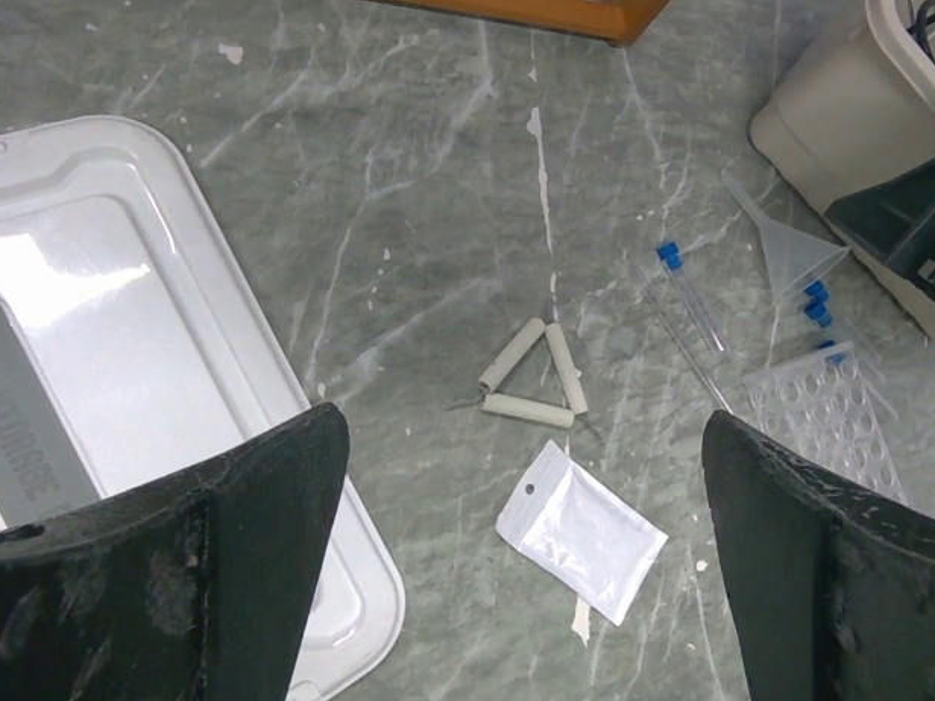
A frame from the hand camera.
To grab the white packet, do I steer left or right?
right
To grab the beige bin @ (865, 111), do I steer left or right?
right
To grab the white storage lid @ (61, 220), do I steer left or right?
left
depth from camera for the beige bin
Give it in cm. Just the number.
41.1
